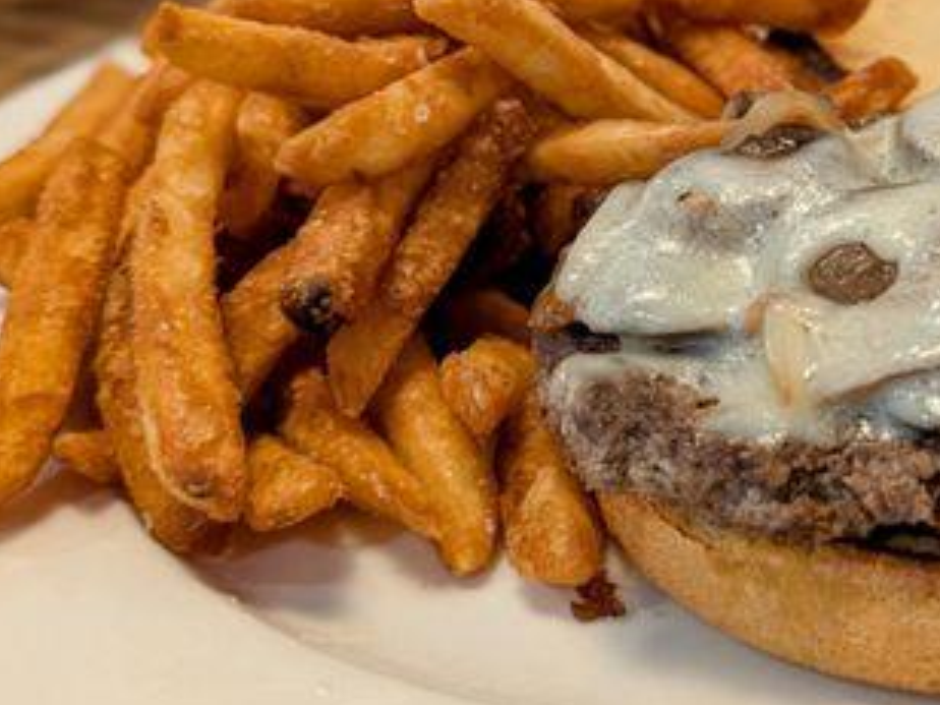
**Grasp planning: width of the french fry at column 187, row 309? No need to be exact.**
about 13 mm

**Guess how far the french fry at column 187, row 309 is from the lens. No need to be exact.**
about 362 mm

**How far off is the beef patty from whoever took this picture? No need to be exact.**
about 322 mm

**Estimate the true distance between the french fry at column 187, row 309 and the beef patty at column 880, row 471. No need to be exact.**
about 109 mm

